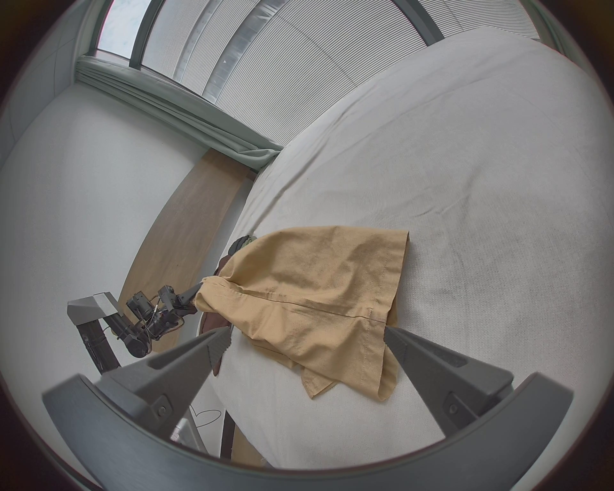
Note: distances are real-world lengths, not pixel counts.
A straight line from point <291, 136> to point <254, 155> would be 31.7 cm long.
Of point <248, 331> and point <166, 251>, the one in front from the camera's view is point <248, 331>.
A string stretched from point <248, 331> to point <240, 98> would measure 137.4 cm.
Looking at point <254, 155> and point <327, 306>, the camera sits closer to point <327, 306>.
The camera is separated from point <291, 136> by 111.9 cm.
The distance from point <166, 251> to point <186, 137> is 97.5 cm.
